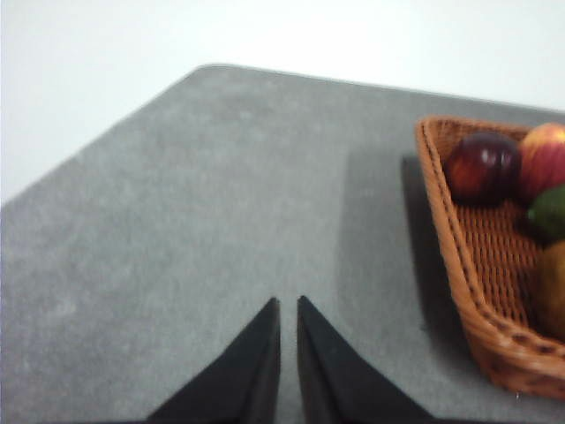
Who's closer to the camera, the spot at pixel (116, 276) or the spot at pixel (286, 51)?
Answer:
spot at pixel (116, 276)
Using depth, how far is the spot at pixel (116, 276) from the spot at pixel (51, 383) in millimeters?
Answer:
81
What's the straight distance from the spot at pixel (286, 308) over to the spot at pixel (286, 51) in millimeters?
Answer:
538
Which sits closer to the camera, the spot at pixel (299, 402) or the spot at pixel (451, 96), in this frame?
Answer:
spot at pixel (299, 402)
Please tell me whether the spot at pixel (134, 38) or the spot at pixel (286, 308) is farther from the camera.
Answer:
spot at pixel (134, 38)
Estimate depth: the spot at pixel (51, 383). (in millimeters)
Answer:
211
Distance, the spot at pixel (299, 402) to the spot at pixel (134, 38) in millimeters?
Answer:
692
